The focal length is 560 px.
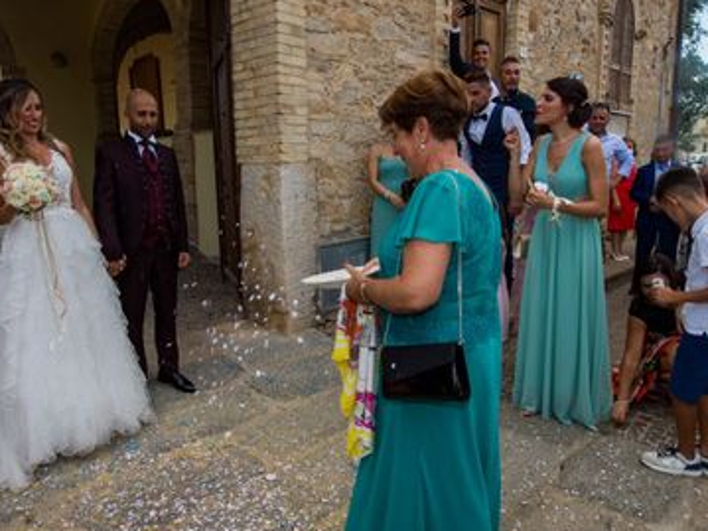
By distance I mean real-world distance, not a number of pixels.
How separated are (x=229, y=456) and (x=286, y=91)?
2.85 meters

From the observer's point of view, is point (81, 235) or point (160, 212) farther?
point (160, 212)

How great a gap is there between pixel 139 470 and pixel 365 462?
157 centimetres

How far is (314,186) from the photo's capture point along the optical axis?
4880mm

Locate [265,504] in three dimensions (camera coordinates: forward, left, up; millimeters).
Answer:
(2632, 424, -1124)

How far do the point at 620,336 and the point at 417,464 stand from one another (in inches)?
164

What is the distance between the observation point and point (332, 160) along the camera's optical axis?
5044 millimetres

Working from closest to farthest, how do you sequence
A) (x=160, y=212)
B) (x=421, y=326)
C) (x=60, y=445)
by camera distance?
(x=421, y=326)
(x=60, y=445)
(x=160, y=212)

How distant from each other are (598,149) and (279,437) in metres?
2.46

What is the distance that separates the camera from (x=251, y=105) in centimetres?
473

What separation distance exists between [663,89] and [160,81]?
1095cm

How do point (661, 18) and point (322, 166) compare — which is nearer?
point (322, 166)

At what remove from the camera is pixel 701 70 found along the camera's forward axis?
110ft

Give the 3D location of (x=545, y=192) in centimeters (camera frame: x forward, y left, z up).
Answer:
(334, -110, 42)

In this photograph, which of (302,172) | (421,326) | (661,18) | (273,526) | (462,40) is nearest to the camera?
(421,326)

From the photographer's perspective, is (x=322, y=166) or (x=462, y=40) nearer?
(x=322, y=166)

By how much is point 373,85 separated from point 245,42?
4.23 ft

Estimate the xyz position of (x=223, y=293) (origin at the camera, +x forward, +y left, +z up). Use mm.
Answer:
(6110, 1438, -305)

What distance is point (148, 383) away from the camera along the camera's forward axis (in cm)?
399

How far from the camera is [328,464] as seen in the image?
9.72 feet

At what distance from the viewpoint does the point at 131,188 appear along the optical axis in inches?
140

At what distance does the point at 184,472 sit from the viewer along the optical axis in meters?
2.89

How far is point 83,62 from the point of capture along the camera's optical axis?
10307 mm
